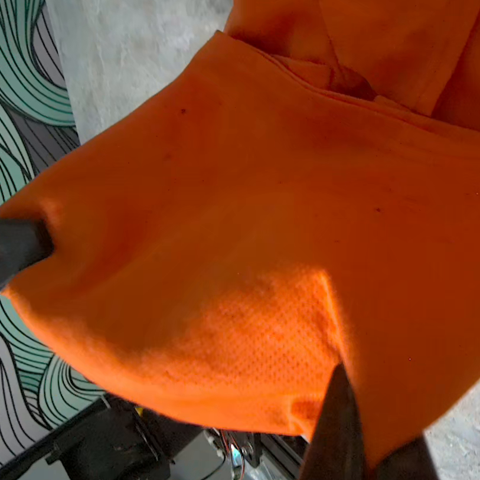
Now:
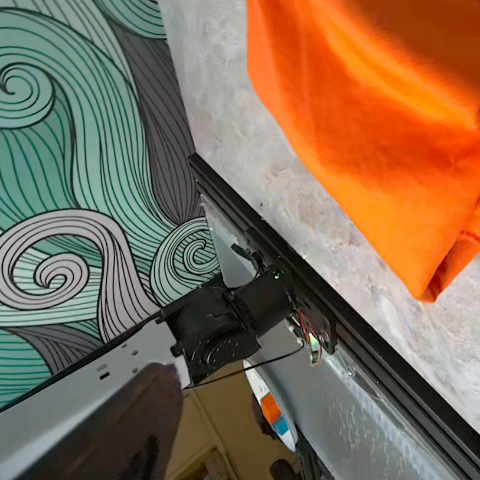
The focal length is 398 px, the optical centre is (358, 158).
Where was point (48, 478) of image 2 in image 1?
on the gripper
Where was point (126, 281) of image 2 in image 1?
[6, 401]
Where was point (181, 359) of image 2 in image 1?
out of view
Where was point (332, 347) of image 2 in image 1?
[256, 459]
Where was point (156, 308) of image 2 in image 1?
[44, 432]
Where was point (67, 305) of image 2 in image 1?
out of view
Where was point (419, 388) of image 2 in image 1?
out of view
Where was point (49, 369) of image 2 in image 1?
out of view
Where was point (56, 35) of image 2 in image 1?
out of view
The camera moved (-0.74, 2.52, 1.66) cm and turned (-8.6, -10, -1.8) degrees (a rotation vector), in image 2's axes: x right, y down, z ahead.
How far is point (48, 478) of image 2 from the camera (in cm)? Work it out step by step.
In image 1: it moves with the camera, so can't triangulate
Depth by eye ≈ 6.4 cm
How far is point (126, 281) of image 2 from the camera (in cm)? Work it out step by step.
In image 1: (6, 401)
Lens distortion: small, but non-square pixels can throw off triangulation
Depth by eye ≈ 71.0 cm
